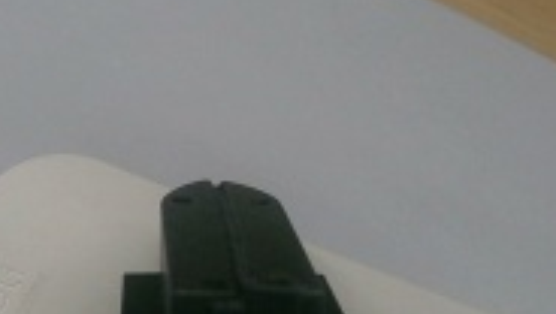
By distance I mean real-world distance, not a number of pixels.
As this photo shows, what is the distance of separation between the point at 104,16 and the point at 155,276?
0.123 m

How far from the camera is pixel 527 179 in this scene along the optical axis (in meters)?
0.182

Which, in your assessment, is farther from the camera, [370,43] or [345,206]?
[370,43]

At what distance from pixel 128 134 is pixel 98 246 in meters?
0.061

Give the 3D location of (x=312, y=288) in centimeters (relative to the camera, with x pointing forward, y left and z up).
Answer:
(7.5, -0.4, -1.5)

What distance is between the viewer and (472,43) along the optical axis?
0.689 ft

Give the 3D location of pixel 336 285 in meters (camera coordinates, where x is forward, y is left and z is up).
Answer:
(0.110, -0.009, -0.021)

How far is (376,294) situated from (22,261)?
5.9 centimetres

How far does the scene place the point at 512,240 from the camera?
17.0 cm

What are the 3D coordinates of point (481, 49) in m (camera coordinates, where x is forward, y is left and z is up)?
(0.209, -0.057, 0.031)

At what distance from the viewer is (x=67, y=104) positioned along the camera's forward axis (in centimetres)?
16.6

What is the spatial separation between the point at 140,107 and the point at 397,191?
68 mm

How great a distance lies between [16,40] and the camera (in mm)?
175

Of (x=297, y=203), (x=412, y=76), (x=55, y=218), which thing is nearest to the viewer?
(x=55, y=218)

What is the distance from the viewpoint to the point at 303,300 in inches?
2.94

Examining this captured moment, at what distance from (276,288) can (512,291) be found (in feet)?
0.338

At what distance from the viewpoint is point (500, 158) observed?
185 millimetres

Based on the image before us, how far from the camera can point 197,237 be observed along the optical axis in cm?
8.5

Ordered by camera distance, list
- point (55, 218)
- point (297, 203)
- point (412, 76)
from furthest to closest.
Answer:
point (412, 76), point (297, 203), point (55, 218)

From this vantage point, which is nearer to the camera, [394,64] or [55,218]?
[55,218]

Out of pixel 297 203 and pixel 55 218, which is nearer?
pixel 55 218

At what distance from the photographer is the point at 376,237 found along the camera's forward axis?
162mm

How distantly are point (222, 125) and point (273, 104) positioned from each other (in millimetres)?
17
